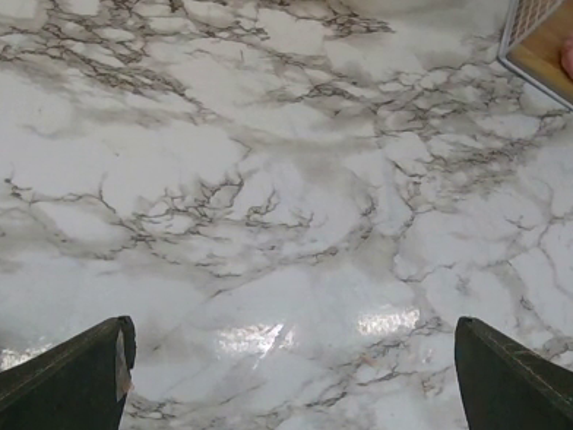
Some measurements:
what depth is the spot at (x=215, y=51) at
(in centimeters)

Maybe 44.4 cm.

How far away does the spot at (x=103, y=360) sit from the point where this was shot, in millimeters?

Approximately 131 mm.

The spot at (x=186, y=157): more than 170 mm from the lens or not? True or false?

true

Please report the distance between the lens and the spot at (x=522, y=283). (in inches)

About 18.1 in.

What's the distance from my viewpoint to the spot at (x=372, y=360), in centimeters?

It's 38.9 cm away.

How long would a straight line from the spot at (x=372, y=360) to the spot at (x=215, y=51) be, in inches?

10.1 in

